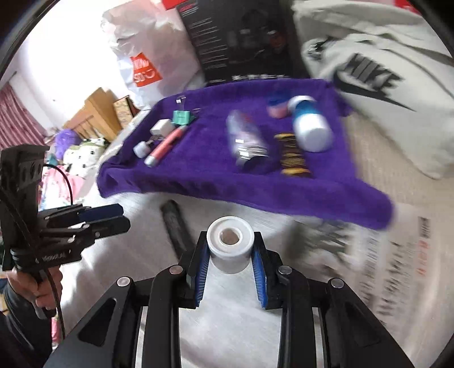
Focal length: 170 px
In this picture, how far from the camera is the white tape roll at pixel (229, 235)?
110 millimetres
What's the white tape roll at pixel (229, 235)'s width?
26 millimetres
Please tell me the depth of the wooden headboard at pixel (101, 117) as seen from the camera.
630 millimetres
